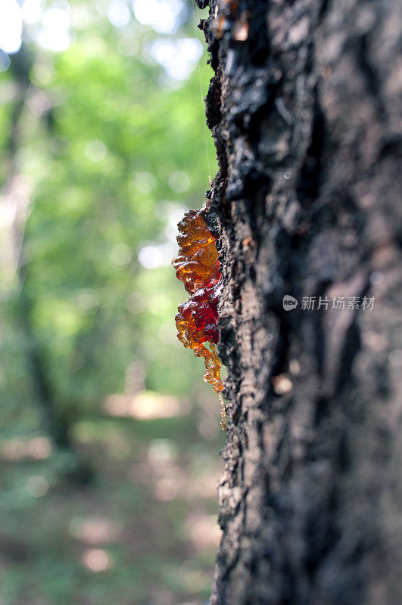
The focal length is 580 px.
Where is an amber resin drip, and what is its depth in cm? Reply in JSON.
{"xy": [201, 296], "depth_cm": 18.0}
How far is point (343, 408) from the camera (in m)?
0.123
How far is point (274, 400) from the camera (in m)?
0.136
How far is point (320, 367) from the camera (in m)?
0.126
